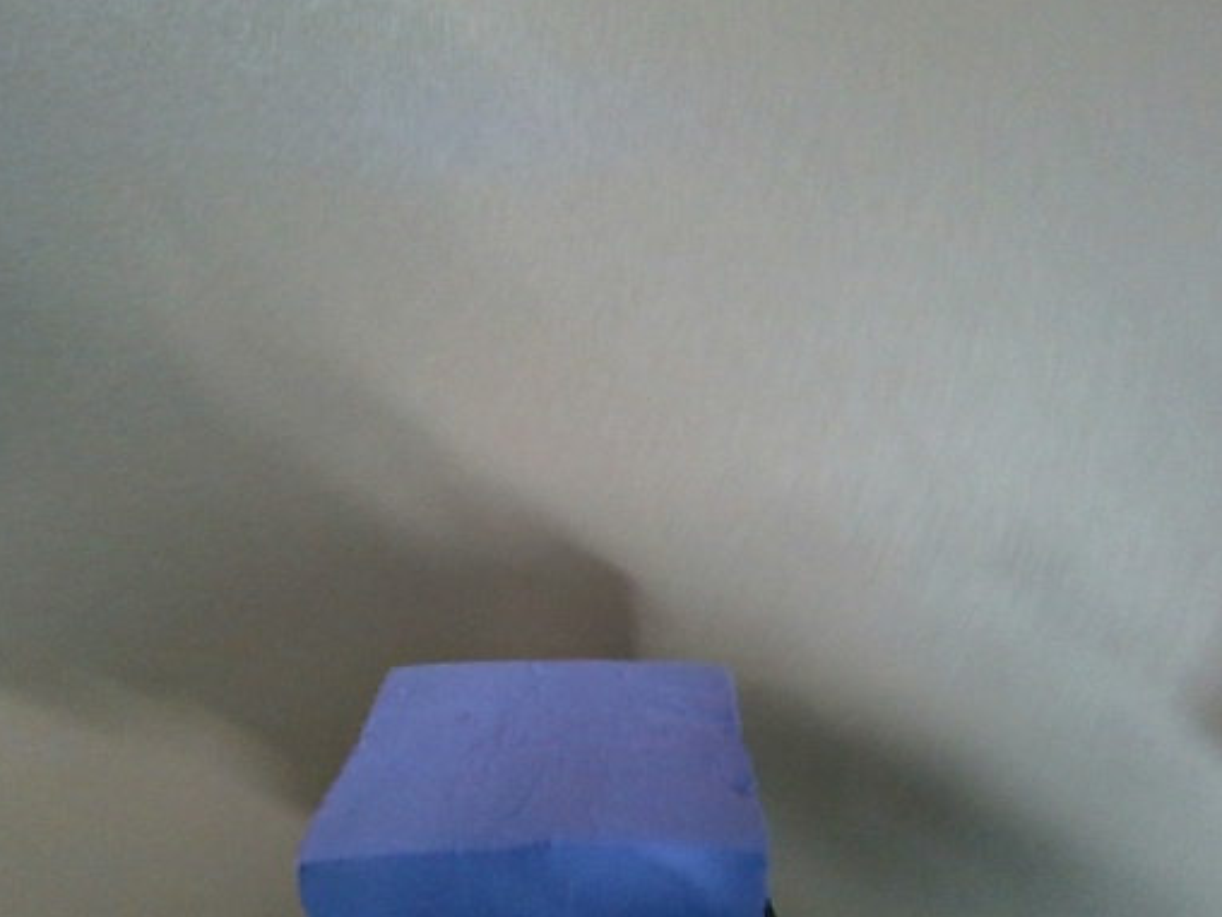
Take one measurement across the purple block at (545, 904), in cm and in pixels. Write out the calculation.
True size ~ 5.9 cm
Endpoints: (306, 904), (763, 904)
Apparent size = 763 - 306 = 457 px
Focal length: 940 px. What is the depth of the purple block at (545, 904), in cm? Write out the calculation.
Depth = focal length * true size / apparent size = 940 * 5.9 / 457 = 12.1 cm
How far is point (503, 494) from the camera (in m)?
0.188
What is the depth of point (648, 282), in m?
0.176
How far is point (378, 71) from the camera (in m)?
0.163
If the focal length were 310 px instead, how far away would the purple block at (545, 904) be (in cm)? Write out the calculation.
Depth = focal length * true size / apparent size = 310 * 5.9 / 457 = 4.0 cm
